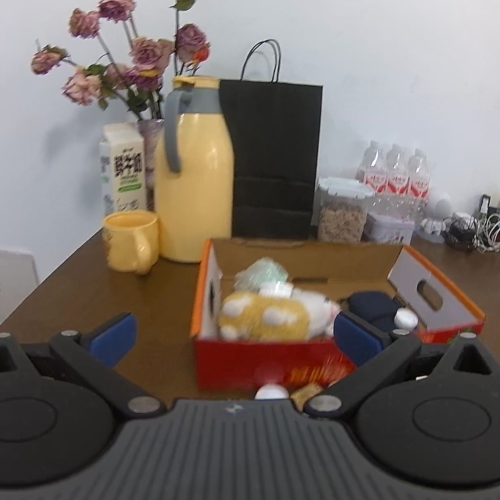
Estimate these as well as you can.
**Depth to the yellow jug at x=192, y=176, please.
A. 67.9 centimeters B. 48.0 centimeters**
B

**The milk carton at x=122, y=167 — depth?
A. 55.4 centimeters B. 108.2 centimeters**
A

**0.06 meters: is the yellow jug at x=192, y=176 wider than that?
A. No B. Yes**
B

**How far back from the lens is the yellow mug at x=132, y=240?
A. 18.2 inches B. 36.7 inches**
A

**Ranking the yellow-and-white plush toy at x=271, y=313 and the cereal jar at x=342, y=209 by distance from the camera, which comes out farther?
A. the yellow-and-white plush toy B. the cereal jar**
B

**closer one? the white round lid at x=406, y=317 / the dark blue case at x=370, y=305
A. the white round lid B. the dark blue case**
A

